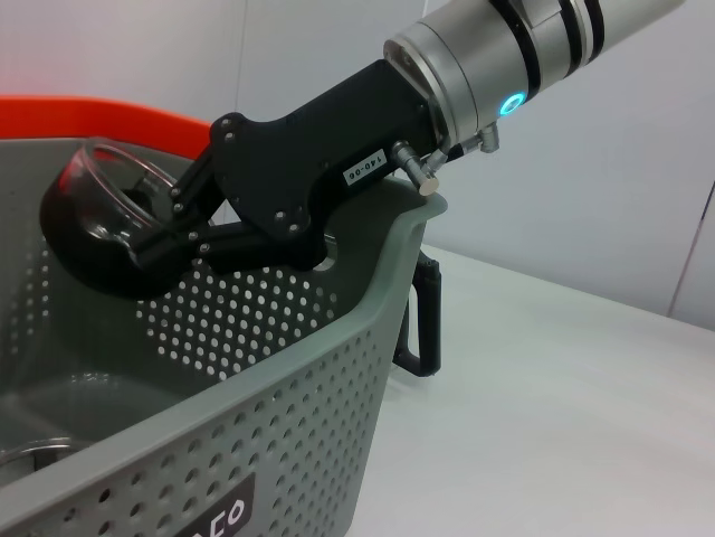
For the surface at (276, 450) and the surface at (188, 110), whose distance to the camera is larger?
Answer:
surface at (188, 110)
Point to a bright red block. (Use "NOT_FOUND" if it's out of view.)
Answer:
NOT_FOUND
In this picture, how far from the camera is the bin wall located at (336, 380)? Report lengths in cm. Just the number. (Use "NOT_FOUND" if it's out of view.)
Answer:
27.5
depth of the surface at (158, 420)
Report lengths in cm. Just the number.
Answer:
18.0
